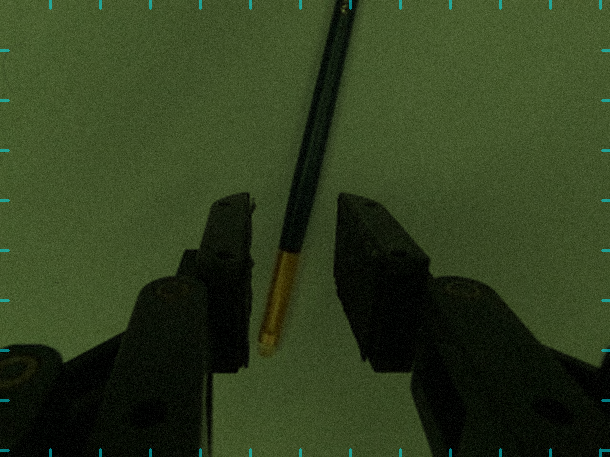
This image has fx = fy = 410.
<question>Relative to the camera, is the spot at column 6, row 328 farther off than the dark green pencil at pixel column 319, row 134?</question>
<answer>yes</answer>
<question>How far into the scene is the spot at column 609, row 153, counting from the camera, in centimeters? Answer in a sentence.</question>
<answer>The depth is 13.0 centimetres.</answer>
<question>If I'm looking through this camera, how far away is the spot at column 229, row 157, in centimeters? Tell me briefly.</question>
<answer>13.2 centimetres.</answer>
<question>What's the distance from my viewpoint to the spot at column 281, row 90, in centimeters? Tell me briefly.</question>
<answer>Somewhere near 12.7 centimetres.</answer>
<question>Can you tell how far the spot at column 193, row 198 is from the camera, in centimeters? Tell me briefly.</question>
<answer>13.6 centimetres from the camera.</answer>
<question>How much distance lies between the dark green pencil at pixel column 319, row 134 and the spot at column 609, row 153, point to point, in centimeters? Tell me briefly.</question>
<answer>Just about 8.5 centimetres.</answer>
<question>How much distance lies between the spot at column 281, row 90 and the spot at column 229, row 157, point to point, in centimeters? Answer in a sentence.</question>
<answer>That's roughly 2.6 centimetres.</answer>
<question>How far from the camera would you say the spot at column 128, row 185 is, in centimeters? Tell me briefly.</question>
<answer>Looks like 13.5 centimetres.</answer>
